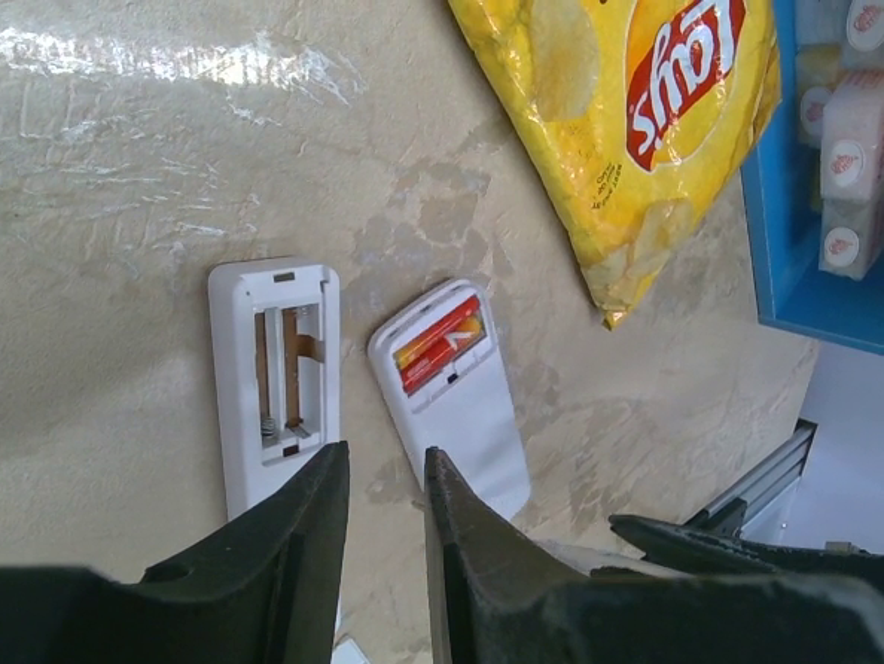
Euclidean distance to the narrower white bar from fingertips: 2.2 inches
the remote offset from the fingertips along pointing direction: 2.4 inches
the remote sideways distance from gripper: 1.2 inches to the right
